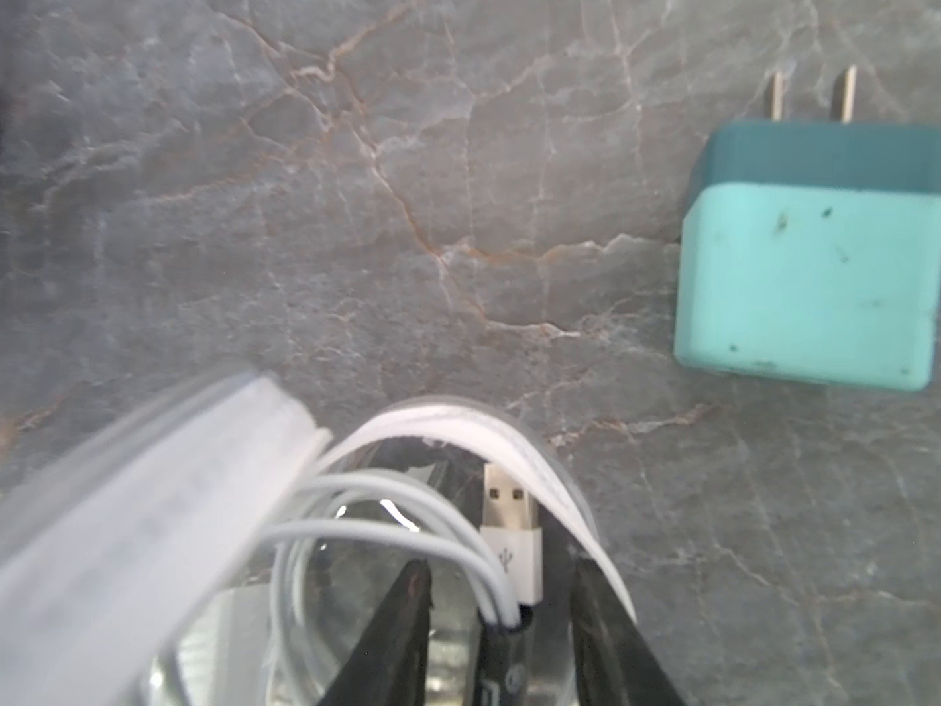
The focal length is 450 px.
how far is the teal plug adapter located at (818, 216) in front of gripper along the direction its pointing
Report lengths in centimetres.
1.8 cm.

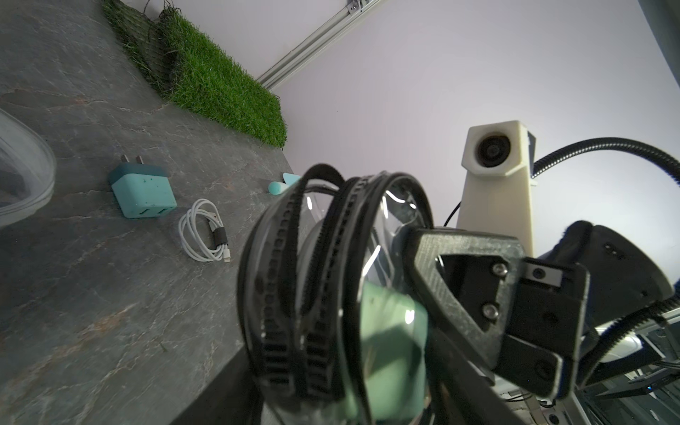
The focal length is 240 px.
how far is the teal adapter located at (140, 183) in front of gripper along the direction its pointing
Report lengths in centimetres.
15.1 cm.

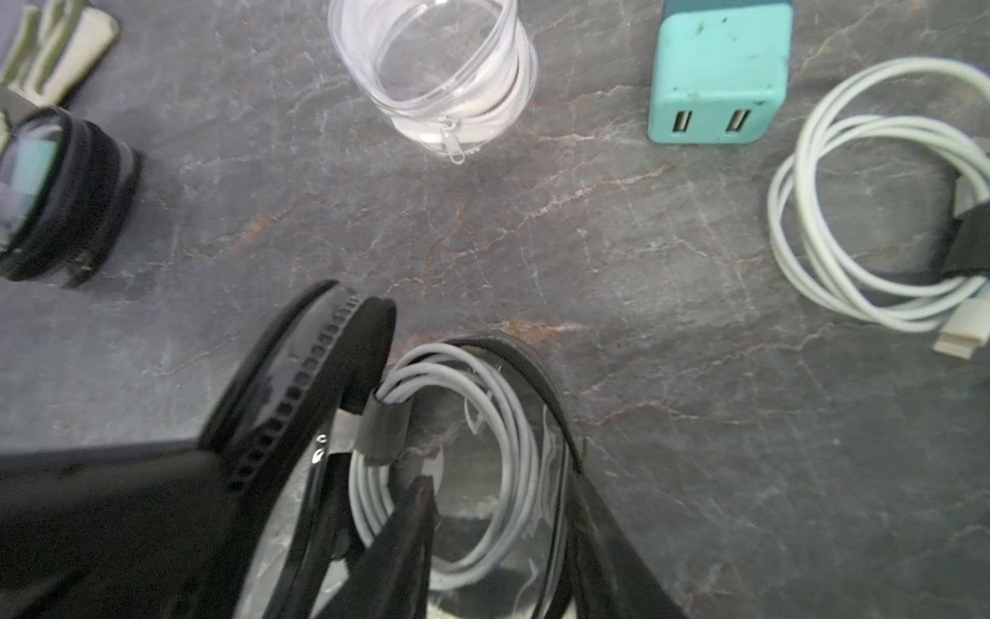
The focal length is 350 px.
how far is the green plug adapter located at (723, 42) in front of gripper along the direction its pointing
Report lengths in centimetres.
8.1 cm.

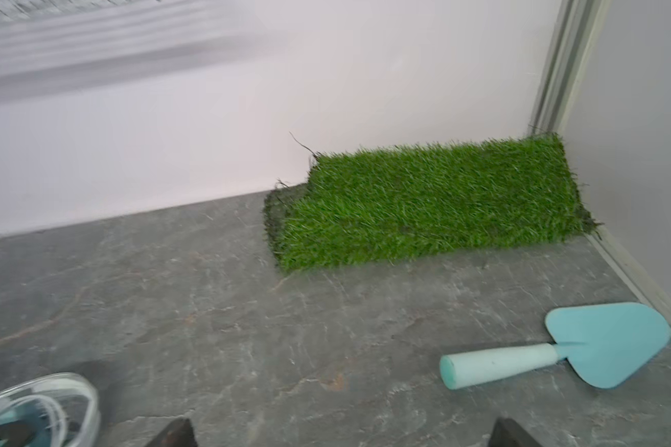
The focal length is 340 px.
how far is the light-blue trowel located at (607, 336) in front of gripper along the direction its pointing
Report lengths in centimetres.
18.0 cm.

